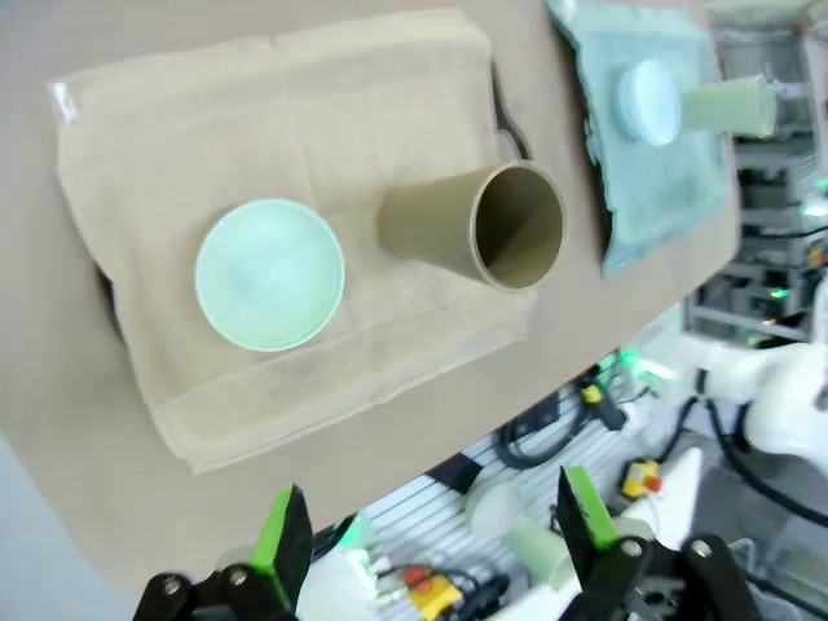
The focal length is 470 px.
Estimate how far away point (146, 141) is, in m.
0.313
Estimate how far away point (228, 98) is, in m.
0.341
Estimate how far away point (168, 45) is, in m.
0.303
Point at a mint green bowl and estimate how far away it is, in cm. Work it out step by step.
Pixel: (268, 264)
Endpoints: (269, 199), (269, 351)
Span in the image = 351 - 199 = 152 px
True span ≈ 12.2 cm
Distance = focal length * true span / span in the image = 470 * 12.2 / 152 = 37.7 cm
